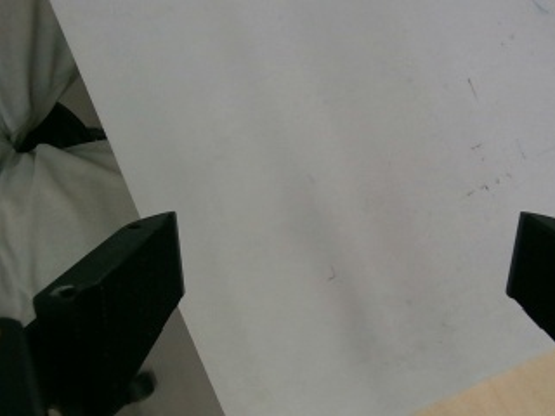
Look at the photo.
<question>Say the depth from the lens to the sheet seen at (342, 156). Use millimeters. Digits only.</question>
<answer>244</answer>
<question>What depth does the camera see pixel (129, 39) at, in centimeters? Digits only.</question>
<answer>25.9</answer>
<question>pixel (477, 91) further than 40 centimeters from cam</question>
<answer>No</answer>
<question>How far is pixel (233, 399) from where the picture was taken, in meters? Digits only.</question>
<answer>0.244</answer>
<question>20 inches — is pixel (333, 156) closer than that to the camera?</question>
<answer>Yes</answer>
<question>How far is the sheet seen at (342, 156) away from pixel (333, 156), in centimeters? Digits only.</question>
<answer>0.6</answer>
